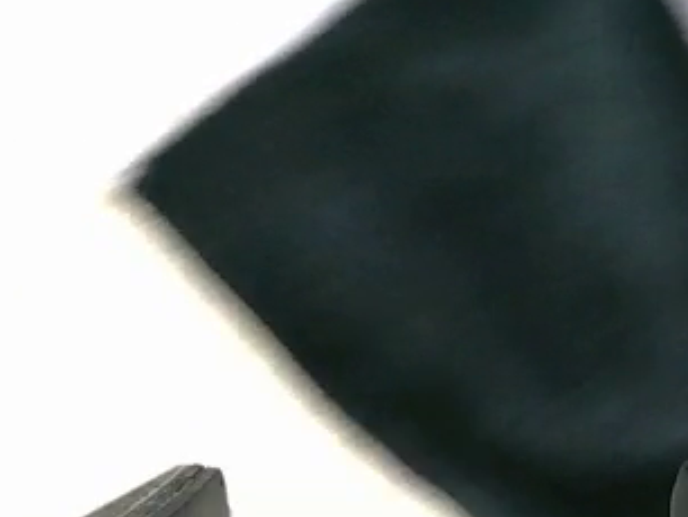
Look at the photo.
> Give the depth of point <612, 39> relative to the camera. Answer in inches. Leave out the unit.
7.0
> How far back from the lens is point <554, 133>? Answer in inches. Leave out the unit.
7.3
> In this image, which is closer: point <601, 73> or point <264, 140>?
point <601, 73>
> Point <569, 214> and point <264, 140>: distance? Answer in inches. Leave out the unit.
2.9
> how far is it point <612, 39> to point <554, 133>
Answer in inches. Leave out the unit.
0.9
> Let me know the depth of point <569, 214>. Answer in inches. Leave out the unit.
7.6
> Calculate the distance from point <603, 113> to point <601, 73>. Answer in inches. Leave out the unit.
0.3
